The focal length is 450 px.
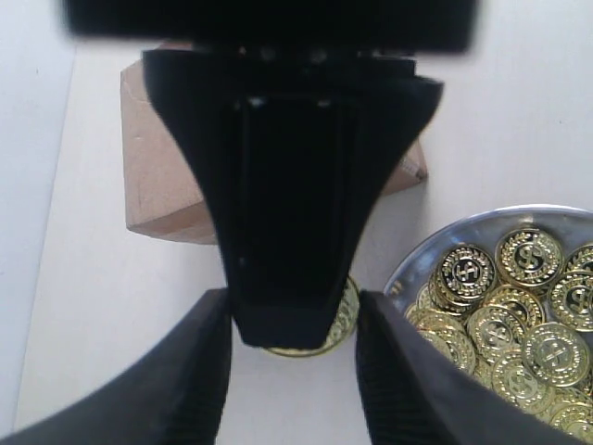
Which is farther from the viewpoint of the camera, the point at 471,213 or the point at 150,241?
the point at 150,241

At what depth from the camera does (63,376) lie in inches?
19.79

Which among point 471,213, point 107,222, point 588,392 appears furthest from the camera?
point 107,222

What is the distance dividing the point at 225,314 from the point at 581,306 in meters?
0.235

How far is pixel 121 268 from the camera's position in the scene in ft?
1.587

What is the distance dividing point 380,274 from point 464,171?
0.092 meters

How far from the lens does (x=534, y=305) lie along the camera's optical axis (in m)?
0.270

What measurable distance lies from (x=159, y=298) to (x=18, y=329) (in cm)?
23.0

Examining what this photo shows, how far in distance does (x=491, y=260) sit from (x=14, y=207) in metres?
0.525

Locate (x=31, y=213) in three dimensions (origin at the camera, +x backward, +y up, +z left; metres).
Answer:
(-0.563, -0.014, 0.321)

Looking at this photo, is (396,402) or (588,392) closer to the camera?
(396,402)

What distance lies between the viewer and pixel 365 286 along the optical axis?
0.332 meters

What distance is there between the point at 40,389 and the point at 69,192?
0.229m

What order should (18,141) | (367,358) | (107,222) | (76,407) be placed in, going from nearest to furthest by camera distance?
(76,407)
(367,358)
(107,222)
(18,141)

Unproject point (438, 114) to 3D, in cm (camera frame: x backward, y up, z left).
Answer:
(-32.6, 6.2, -10.2)

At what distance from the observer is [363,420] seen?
0.315 metres

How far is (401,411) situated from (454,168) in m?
0.256

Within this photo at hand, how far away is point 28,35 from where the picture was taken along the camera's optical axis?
1.850 ft

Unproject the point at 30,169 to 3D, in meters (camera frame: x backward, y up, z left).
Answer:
(-0.562, 0.040, 0.323)

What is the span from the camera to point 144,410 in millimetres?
66

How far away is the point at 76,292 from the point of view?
1.700ft

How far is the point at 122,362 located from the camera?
0.456 meters

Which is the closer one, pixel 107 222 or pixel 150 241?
pixel 150 241
